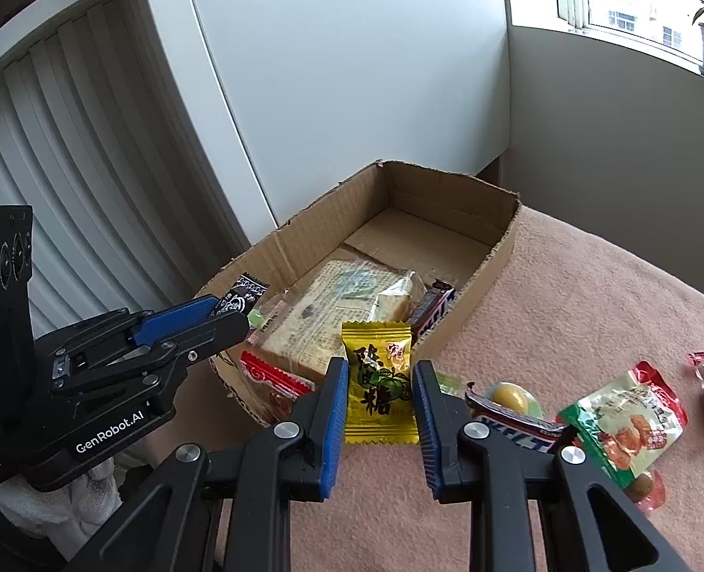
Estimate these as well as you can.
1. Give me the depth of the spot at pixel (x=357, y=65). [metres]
0.317 metres
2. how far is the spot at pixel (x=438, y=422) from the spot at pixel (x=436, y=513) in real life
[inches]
5.0 inches
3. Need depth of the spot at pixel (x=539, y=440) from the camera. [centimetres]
14.8 centimetres
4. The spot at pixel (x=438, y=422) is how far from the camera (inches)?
3.1 inches
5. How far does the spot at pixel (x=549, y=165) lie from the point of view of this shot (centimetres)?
61.9 centimetres
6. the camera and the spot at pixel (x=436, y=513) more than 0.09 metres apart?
Yes
